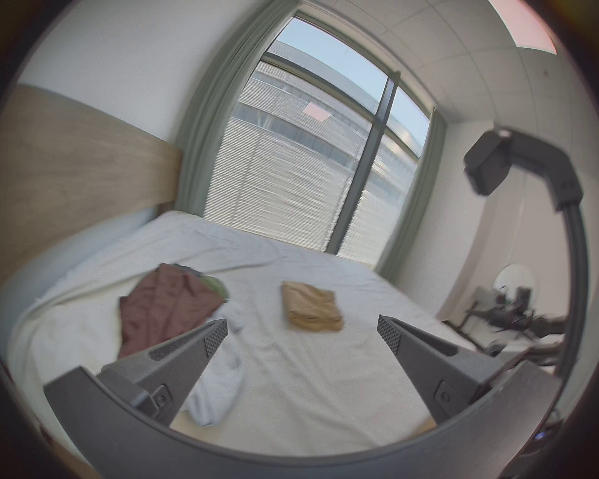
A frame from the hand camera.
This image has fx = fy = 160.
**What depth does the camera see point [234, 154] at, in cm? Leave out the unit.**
123.4

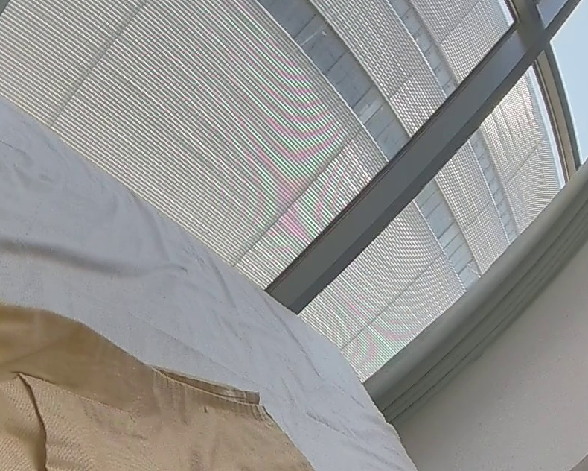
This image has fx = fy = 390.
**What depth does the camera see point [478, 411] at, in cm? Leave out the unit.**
187.2

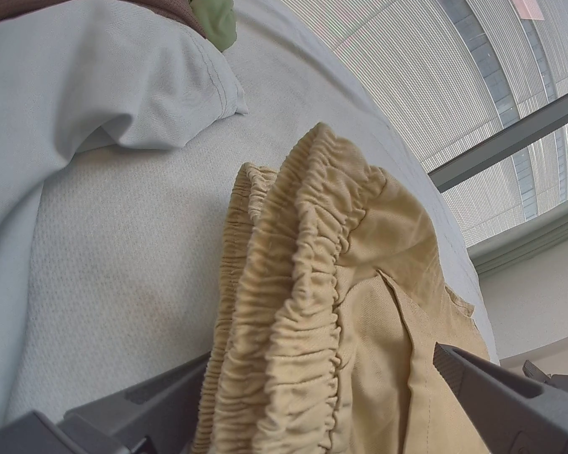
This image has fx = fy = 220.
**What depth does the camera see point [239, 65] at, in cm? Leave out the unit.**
19.4

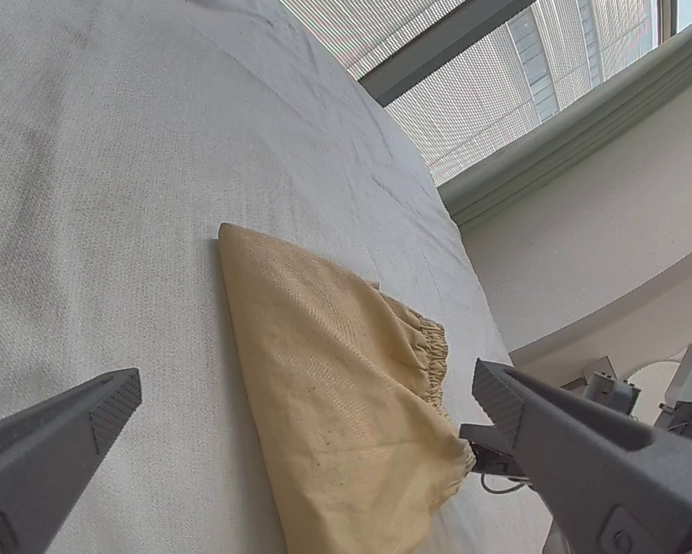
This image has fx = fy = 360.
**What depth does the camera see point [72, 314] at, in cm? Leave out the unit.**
14.8

